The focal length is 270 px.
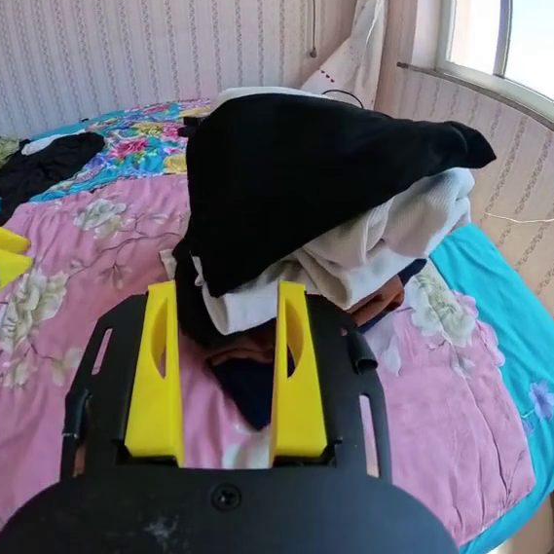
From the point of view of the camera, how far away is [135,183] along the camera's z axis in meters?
0.624

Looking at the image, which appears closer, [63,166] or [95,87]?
[63,166]

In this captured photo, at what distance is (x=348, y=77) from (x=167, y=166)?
1252mm

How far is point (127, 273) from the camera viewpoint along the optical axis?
1.324 feet

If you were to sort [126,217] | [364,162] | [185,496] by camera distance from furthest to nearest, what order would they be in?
1. [126,217]
2. [364,162]
3. [185,496]

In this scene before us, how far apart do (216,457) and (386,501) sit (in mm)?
254

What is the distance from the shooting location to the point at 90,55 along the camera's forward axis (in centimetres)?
100.1

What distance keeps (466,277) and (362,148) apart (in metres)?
0.433

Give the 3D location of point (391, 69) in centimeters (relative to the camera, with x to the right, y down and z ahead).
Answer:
(66.8, -109.6, 117.7)

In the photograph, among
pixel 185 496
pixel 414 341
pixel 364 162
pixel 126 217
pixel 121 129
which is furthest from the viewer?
pixel 121 129

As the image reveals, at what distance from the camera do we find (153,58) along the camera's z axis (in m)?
1.163

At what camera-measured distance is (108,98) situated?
4.056ft

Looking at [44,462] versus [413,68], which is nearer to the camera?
[44,462]

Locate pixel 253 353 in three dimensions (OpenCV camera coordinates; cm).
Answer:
(-2.2, 7.7, 26.6)

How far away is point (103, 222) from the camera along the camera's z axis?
487mm

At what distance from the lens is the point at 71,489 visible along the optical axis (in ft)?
0.115

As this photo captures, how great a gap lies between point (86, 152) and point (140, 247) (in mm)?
684

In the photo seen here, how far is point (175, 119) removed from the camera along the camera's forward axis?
3.490 feet

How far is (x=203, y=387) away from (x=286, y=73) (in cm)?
178.0

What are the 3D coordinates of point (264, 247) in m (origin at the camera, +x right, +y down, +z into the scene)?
(-0.010, -0.023, 0.212)

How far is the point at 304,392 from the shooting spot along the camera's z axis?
7.3 cm

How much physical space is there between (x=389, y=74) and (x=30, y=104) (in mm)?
2144
